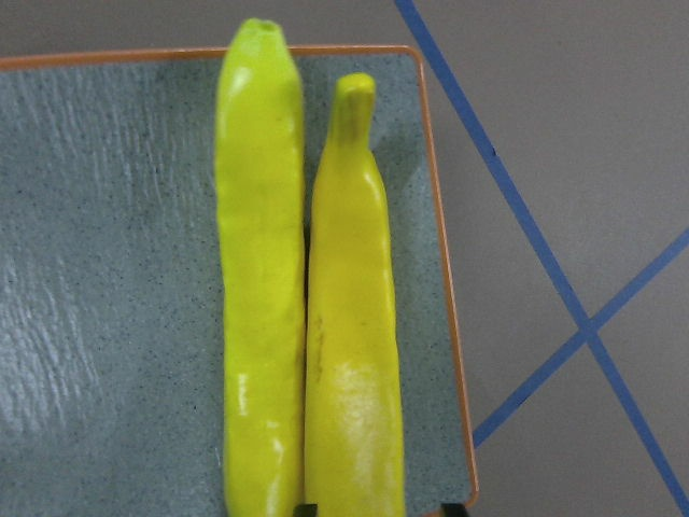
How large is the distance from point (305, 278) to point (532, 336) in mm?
184

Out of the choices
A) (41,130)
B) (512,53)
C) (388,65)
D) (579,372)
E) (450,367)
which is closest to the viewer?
(41,130)

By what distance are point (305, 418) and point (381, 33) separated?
20.5 centimetres

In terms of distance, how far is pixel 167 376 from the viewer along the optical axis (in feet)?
0.643

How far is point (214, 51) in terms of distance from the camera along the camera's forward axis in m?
0.193

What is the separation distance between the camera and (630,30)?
32.8 centimetres

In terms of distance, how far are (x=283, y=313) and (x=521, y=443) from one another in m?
0.211

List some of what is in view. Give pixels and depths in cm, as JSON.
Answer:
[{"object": "plate", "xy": [108, 269], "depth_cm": 18.9}]

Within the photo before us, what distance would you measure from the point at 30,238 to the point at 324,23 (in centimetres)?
17.6

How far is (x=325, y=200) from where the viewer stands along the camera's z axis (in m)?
0.192

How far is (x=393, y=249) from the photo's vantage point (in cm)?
22.4

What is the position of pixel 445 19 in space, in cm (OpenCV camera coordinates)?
(5.7, -13.7, 28.5)

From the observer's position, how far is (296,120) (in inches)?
7.33

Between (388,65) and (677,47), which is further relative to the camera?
(677,47)

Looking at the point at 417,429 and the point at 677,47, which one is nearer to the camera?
the point at 417,429

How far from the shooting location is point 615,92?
0.327m

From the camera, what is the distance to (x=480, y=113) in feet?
0.971

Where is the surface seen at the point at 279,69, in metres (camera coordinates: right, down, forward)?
(-0.024, -0.069, 0.181)
